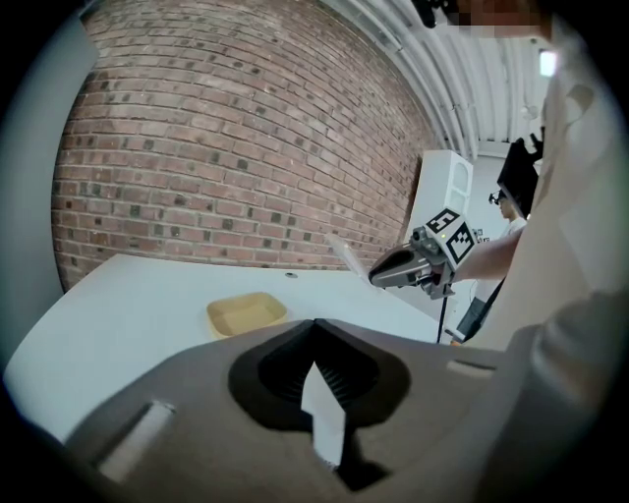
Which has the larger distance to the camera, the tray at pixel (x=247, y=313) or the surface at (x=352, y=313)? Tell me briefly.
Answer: I think the surface at (x=352, y=313).
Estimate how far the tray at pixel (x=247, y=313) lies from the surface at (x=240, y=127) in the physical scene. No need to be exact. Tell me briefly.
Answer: It's about 65 centimetres.
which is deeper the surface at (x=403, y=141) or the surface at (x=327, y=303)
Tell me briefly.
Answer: It would be the surface at (x=403, y=141).
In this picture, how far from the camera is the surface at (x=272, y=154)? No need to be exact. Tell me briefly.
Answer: The surface at (x=272, y=154) sits about 53 centimetres away.
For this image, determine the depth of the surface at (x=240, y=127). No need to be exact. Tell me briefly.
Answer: Looks like 43 centimetres.
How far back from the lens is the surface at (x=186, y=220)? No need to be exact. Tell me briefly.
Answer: Its depth is about 44 centimetres.
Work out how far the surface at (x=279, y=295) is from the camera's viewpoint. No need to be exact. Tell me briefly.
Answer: Close to 48 centimetres.
